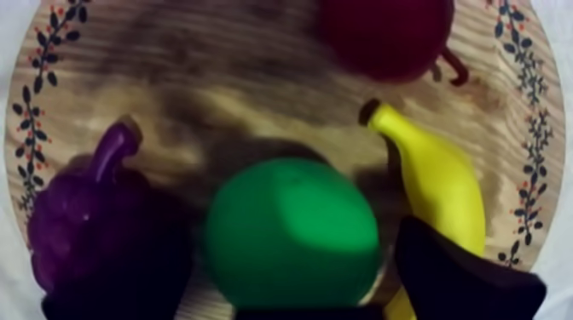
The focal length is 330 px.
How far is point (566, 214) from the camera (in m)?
0.171
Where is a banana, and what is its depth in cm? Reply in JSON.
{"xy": [434, 179], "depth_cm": 12.9}
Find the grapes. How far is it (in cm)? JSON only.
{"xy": [94, 231], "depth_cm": 11.1}
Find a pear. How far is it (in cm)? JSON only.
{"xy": [290, 235], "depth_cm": 10.3}
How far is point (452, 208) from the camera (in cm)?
12.8
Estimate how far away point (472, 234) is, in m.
0.129
